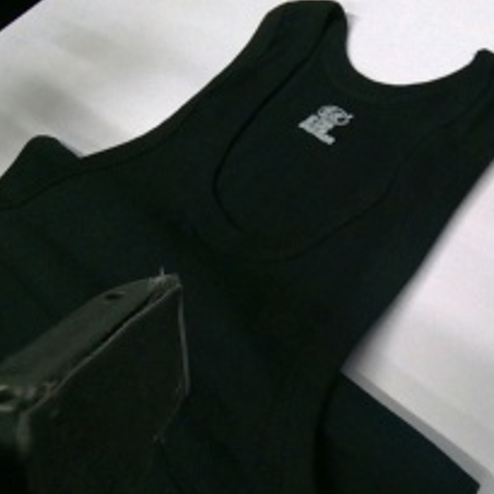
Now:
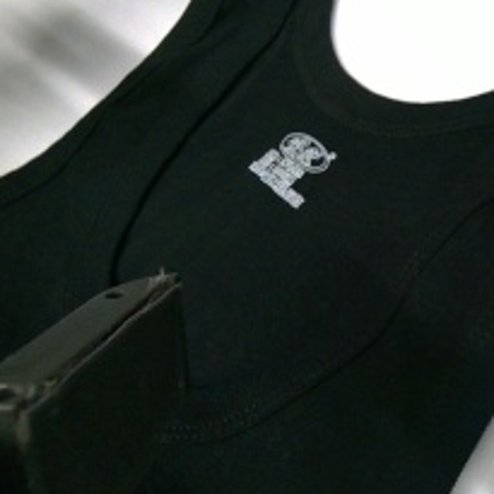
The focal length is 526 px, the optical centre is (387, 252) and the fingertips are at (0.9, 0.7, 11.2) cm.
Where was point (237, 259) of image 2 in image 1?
[294, 173]
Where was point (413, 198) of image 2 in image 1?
[399, 133]
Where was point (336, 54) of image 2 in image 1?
[350, 61]
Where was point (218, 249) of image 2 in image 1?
[281, 169]
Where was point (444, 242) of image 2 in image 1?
[416, 153]
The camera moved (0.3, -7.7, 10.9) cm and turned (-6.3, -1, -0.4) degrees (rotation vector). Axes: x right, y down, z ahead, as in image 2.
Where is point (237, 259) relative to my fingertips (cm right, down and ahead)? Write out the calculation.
Same point in image 1: (294, 173)
Lens distortion: small
Without the rotation = (294, 173) rotated by (6.3, 1, 0.4) degrees = (302, 112)
Parallax in y = 112 − 259 = -147 px
Pixels from centre = 112 − 252 = -140 px
Depth = (focal length × move down − pixels from centre × move ahead) ÷ parallax = (526 × (-7.7) − (-140) × 10.9) ÷ (-147) = (-4050.2 − (-1526)) ÷ (-147) = -2524.2 ÷ (-147) = 17.2 cm
Right of the camera = (x − centre x) × depth ÷ focal length = (237 − 387) × 17.2 ÷ 526 = -4.9 cm
Down from the camera = (y − centre y) × depth ÷ focal length = (259 − 252) × 17.2 ÷ 526 = 0.2 cm
Offset = (right, down, depth) − fingertips = (-4.9, 0.2, 17.2) − (0.9, 0.7, 11.2) = (-5.8, -0.5, 6.0) cm
Between the fingers? no
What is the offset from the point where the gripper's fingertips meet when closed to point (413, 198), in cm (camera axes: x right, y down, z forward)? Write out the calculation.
Same point in image 1: (399, 133)
Lens distortion: small
Without the rotation = (399, 133) rotated by (6.3, 1, 0.4) degrees = (410, 70)
Parallax in y = 70 − 198 = -128 px
Pixels from centre = 70 − 252 = -182 px
Depth = (focal length × move down − pixels from centre × move ahead) ÷ parallax = (526 × (-7.7) − (-182) × 10.9) ÷ (-128) = (-4050.2 − (-1983.8)) ÷ (-128) = -2066.4 ÷ (-128) = 16.1 cm
Right of the camera = (x − centre x) × depth ÷ focal length = (413 − 387) × 16.1 ÷ 526 = 0.8 cm
Down from the camera = (y − centre y) × depth ÷ focal length = (198 − 252) × 16.1 ÷ 526 = -1.7 cm
Offset = (right, down, depth) − fingertips = (0.8, -1.7, 16.1) − (0.9, 0.7, 11.2) = (-0.1, -2.4, 4.9) cm
Between the fingers? no
